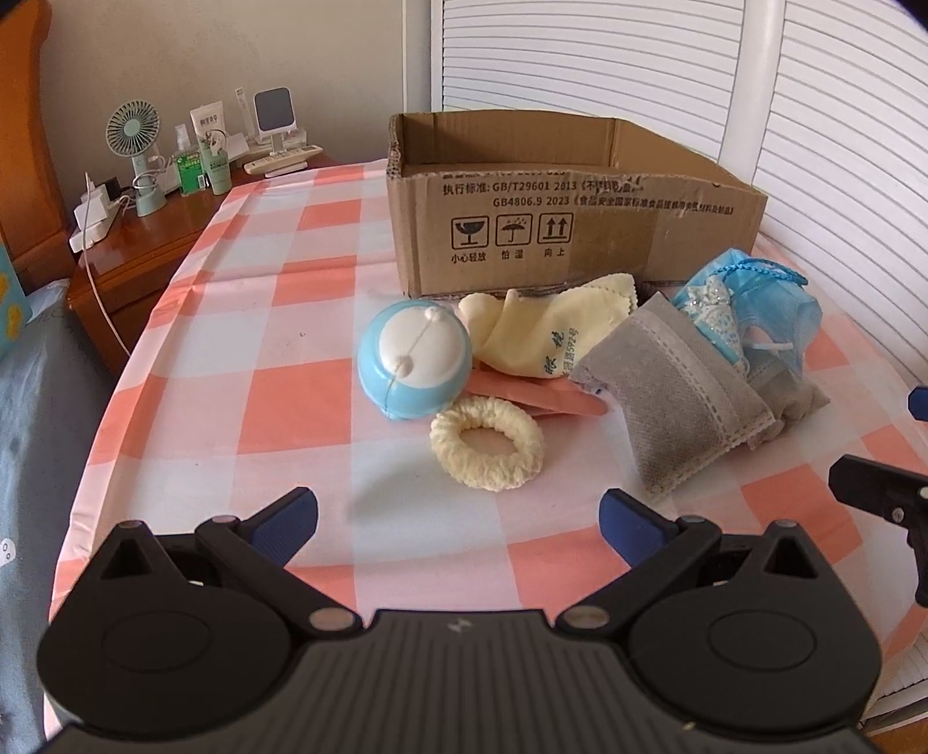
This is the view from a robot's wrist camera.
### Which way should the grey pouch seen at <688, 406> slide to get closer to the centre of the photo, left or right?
left

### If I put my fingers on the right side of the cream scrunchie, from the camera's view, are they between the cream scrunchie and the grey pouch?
yes

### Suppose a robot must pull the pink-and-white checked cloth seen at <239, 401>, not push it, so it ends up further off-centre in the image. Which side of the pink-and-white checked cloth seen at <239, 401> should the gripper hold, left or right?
left

